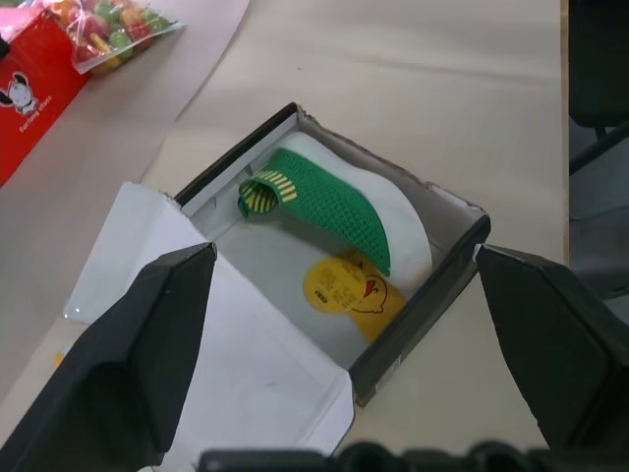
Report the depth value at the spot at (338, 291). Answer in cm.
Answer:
approx. 28.6cm
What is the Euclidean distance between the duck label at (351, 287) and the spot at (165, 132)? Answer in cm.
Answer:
approx. 25.9cm
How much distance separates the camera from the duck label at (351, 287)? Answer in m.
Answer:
approx. 0.286m
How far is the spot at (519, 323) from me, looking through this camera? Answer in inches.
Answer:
approx. 3.2in
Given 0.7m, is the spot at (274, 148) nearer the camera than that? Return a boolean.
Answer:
true
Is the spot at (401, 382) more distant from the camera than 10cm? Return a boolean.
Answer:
true
